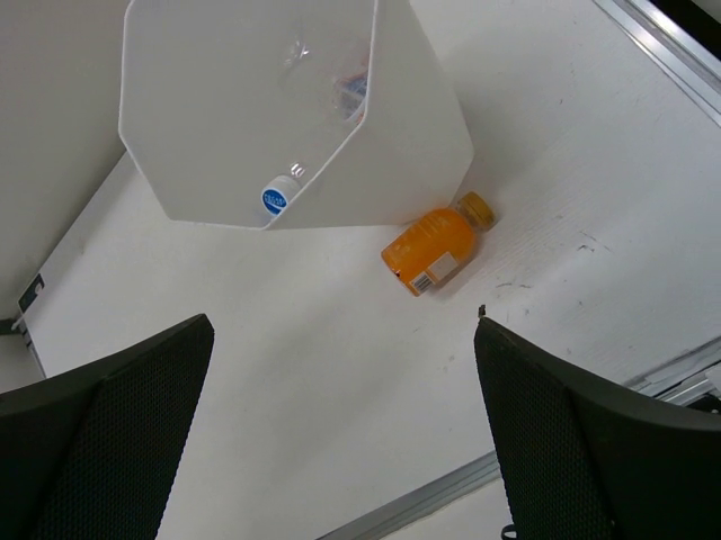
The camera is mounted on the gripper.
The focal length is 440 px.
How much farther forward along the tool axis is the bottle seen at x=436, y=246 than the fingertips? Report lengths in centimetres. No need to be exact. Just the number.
22
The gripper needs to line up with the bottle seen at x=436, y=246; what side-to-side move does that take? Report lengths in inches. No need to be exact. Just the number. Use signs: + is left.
-3
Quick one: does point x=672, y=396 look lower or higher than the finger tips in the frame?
lower
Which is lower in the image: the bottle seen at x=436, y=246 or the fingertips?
the fingertips
